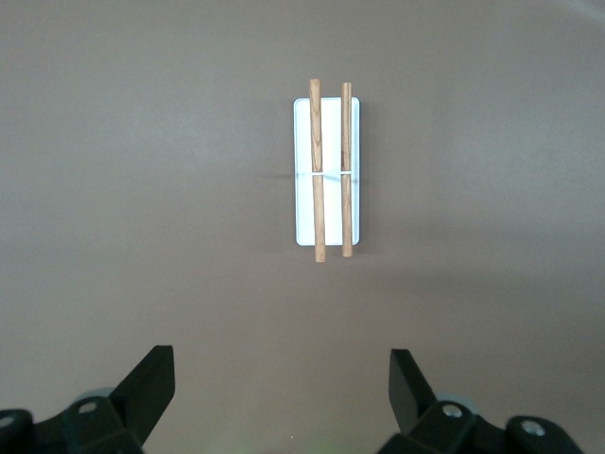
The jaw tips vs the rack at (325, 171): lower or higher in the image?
lower
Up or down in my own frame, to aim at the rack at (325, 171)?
up
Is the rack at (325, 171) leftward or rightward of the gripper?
right
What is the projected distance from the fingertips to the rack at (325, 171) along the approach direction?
38.7 cm
